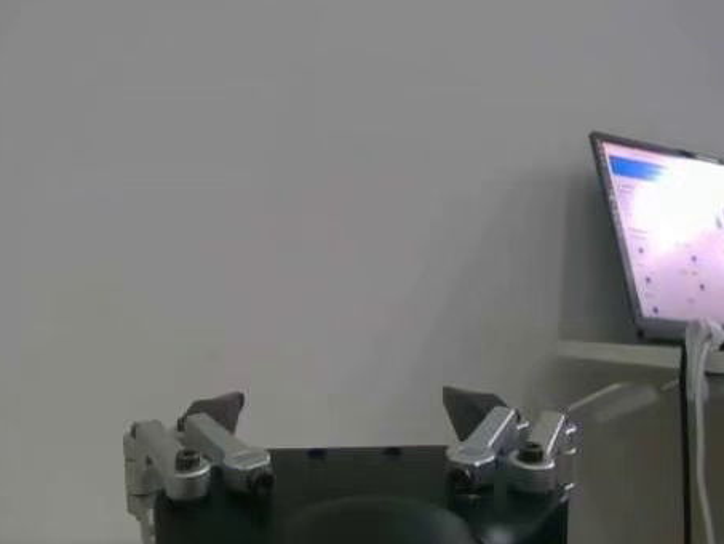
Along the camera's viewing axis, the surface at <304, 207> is 56 cm out.
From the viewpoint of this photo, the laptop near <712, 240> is 69 cm away.
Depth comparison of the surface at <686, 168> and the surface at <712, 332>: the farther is the surface at <686, 168>.
